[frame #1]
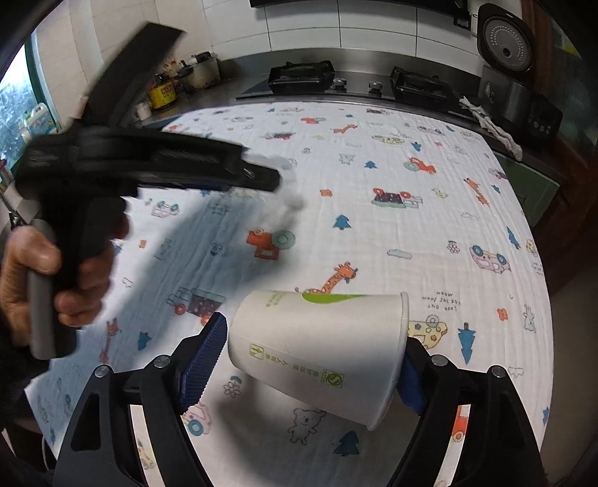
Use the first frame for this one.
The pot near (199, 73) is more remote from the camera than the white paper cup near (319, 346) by sixty-five centimetres.
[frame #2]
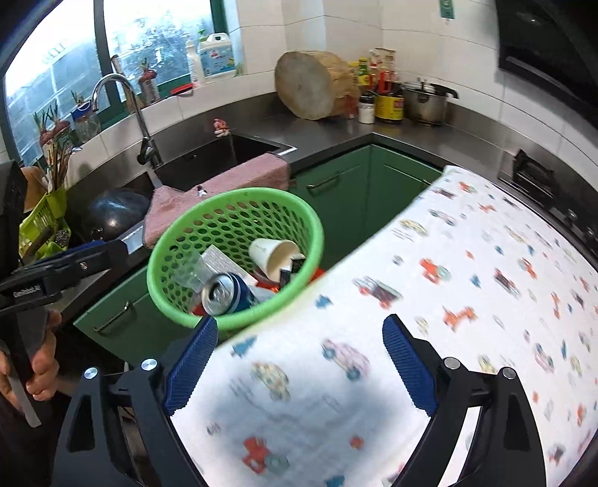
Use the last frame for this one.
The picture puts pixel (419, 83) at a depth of sixty-three centimetres.
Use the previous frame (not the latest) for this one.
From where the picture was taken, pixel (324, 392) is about eight centimetres away.
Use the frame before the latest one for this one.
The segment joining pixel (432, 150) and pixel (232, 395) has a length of thirty-nine centimetres.
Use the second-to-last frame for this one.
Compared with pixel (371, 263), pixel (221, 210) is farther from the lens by six centimetres.
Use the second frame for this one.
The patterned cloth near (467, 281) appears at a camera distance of twenty-four centimetres.
